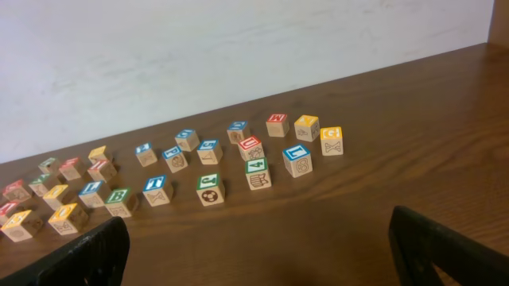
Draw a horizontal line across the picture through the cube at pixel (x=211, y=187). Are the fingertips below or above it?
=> below
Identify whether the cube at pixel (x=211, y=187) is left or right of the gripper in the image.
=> left
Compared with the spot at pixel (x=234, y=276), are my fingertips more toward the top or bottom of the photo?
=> top
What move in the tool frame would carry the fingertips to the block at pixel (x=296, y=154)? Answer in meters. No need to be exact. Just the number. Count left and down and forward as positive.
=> [-0.06, 0.09, 0.24]
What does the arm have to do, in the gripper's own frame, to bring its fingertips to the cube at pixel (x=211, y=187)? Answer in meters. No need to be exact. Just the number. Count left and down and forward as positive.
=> [0.05, 0.12, 0.21]
